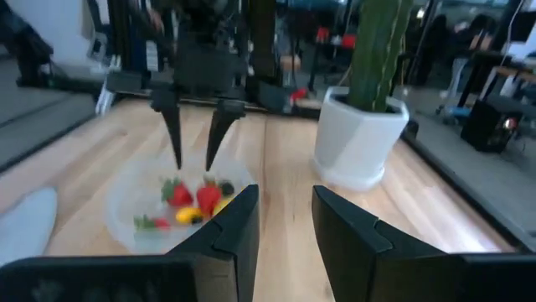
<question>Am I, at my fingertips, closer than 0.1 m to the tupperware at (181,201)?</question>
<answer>no</answer>
